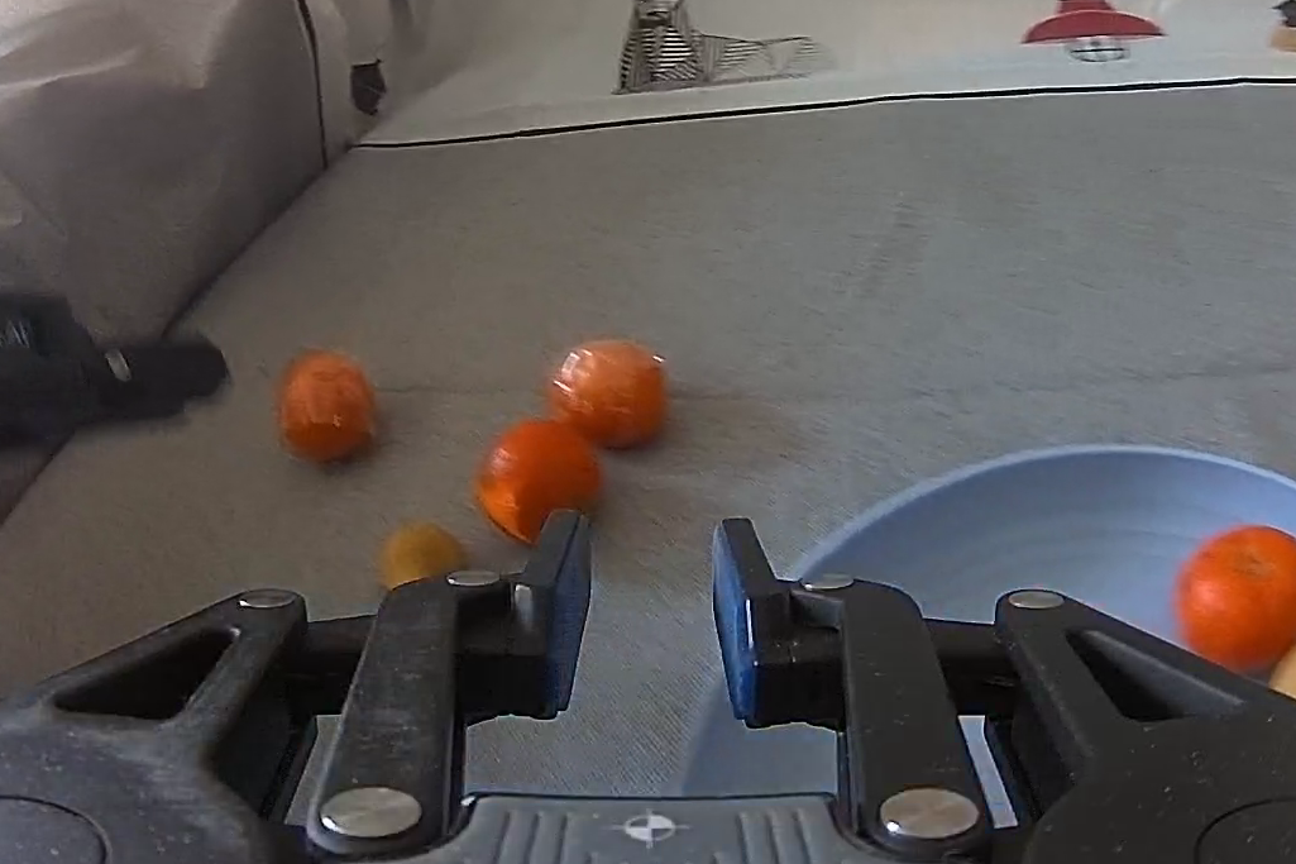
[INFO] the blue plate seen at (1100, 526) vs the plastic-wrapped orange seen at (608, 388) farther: the plastic-wrapped orange
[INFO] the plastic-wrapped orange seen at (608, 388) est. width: 3.9 cm
